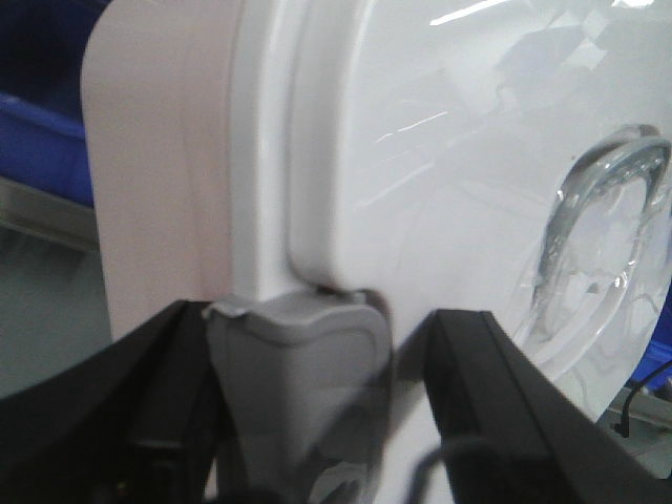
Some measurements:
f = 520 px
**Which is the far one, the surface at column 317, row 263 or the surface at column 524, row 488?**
surface at column 317, row 263

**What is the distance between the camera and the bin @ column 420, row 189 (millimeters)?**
107

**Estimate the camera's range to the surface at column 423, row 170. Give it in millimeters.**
106

